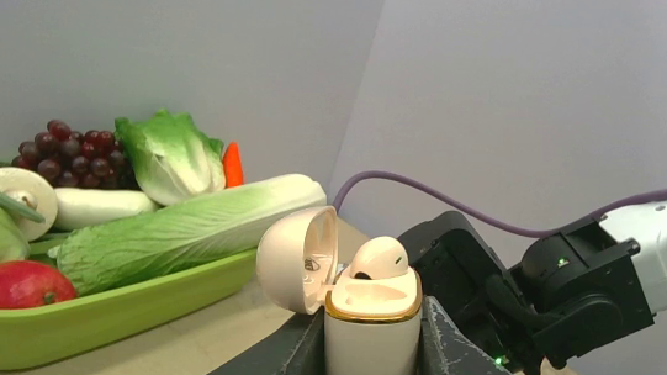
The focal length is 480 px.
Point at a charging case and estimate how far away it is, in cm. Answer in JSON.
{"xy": [371, 315], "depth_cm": 10.5}
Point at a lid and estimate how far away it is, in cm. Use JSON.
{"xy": [297, 249], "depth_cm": 10.5}
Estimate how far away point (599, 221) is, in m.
0.330
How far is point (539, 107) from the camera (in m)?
0.763
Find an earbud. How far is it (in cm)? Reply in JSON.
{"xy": [382, 259], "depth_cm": 13.0}
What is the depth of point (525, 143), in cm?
78.2
